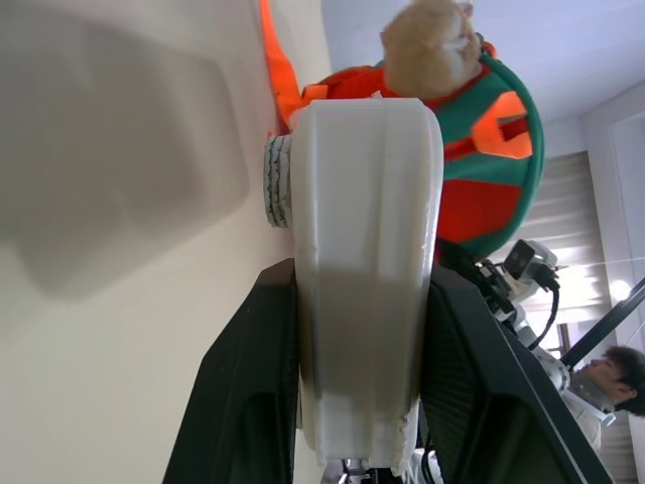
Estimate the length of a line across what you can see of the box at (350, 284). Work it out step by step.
True span: about 2.4 cm
Opposite edges: (297, 282), (427, 287)
Span in the image = sqrt((427 - 297)^2 + (287 - 282)^2) = 130 px
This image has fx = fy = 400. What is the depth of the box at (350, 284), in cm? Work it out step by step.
Distance from the camera = focal length * true span / span in the image = 400 * 2.4 / 130 = 7.4 cm
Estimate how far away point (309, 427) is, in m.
0.092
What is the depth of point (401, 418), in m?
0.086
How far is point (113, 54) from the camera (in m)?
0.138
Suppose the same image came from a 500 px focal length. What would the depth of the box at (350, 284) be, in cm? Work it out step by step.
Distance from the camera = focal length * true span / span in the image = 500 * 2.4 / 130 = 9.2 cm
